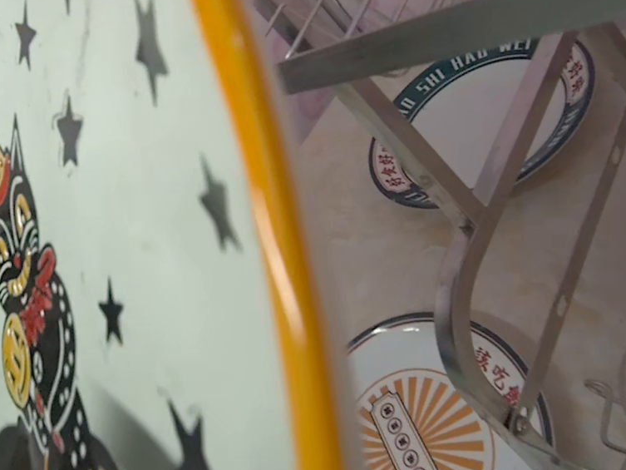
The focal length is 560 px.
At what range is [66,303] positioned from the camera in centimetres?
12.0

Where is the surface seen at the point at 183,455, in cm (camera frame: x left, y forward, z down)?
(2.0, 8.6, 3.0)

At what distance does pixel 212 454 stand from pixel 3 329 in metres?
0.11

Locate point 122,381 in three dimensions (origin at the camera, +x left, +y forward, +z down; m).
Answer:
(0.034, 0.100, 0.025)

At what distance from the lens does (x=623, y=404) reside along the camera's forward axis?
41.6cm

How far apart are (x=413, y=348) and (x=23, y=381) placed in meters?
0.39

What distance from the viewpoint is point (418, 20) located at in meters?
0.12

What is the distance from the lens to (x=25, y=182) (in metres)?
0.13

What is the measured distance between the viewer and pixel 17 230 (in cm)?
14.1

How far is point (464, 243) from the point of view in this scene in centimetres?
33.3

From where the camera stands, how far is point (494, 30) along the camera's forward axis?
0.379ft

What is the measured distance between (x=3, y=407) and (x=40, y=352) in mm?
38

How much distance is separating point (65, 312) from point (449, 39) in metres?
0.10

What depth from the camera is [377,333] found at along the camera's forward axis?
0.52 meters

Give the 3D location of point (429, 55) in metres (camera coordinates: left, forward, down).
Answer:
(-0.023, 0.126, -0.035)

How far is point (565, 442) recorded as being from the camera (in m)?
0.42
